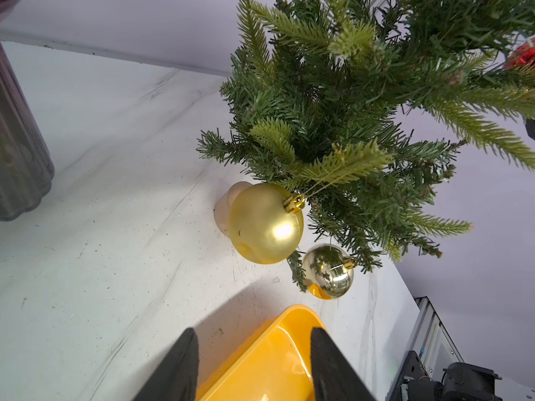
Q1. What's the depth of the matte gold ornament at pixel (266, 224) in this frame? Use cm. Return JSON.
A1. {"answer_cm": 16}

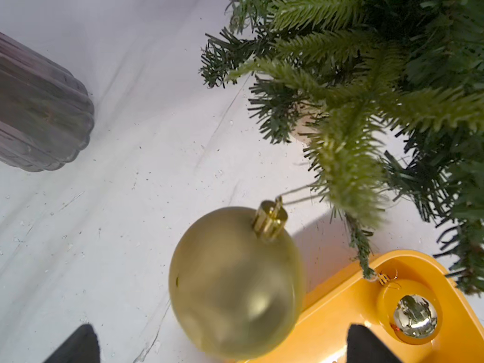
Q2. What's the depth of the tree at pixel (466, 58) in this frame? Use cm. Return JSON.
A2. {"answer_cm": 13}

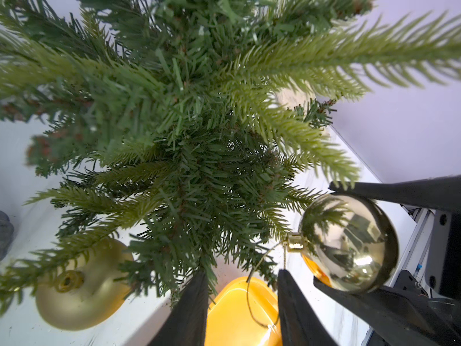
Q3. What's the depth of the mirrored bauble at pixel (350, 242) in this frame? Use cm. Return JSON.
A3. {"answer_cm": 11}

